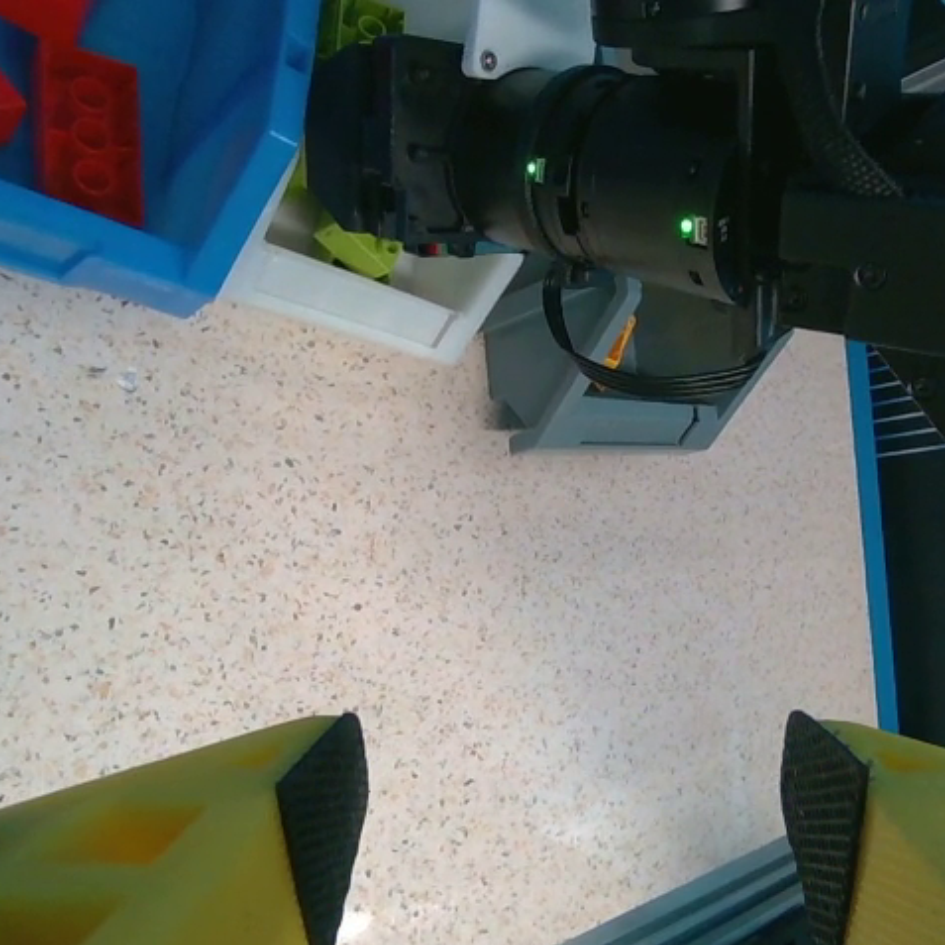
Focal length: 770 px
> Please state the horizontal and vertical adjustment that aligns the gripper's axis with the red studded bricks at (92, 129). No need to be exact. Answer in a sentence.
It's 181 mm to the left and 58 mm up.
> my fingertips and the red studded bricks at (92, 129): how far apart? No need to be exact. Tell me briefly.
306 mm.
